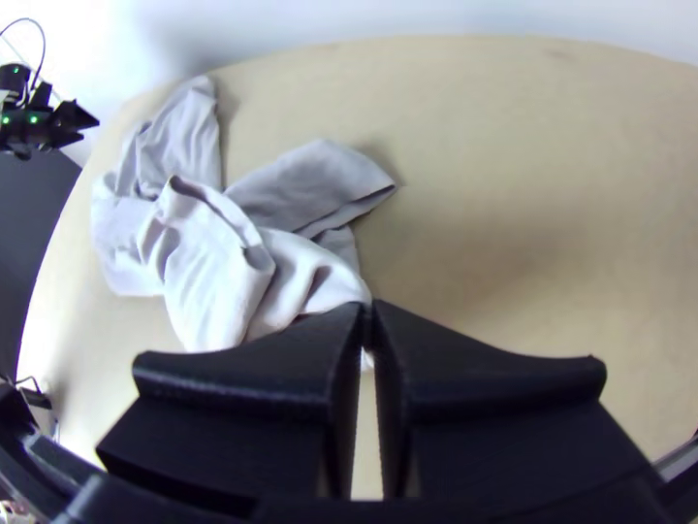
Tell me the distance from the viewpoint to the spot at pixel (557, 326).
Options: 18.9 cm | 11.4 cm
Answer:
18.9 cm
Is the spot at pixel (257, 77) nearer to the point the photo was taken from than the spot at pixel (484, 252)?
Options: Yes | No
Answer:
No
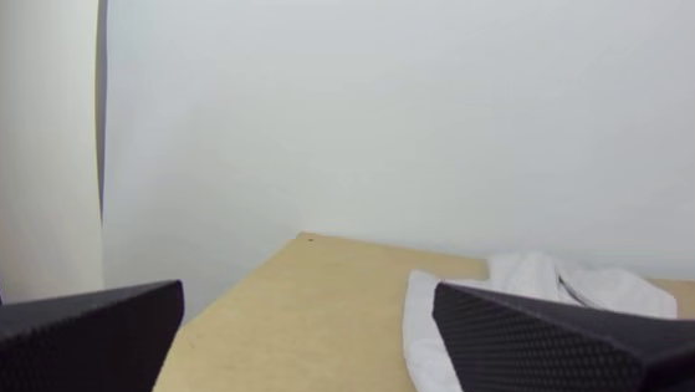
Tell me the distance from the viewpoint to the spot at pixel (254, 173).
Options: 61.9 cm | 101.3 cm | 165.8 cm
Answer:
61.9 cm
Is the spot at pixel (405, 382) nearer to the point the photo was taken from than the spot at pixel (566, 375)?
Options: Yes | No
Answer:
No
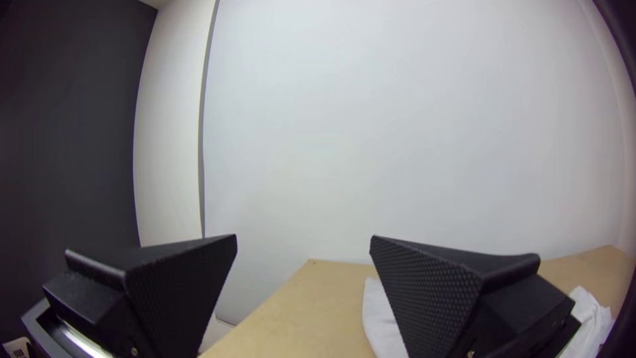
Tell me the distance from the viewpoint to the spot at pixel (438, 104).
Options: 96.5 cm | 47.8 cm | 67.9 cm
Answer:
47.8 cm
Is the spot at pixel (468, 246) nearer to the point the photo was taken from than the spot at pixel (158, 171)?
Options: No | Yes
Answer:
Yes
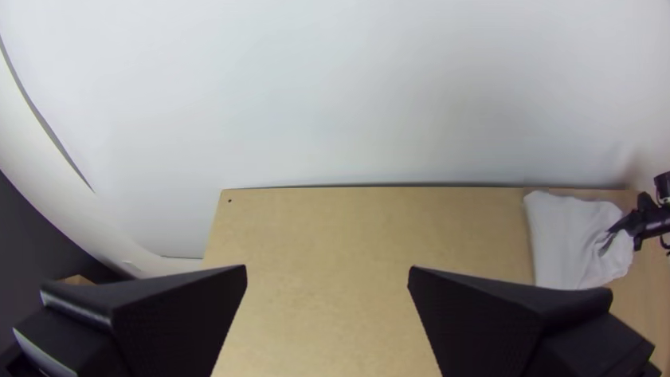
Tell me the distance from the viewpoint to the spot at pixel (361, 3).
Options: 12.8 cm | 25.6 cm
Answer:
25.6 cm
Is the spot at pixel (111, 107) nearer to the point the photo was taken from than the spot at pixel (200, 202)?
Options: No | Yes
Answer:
Yes
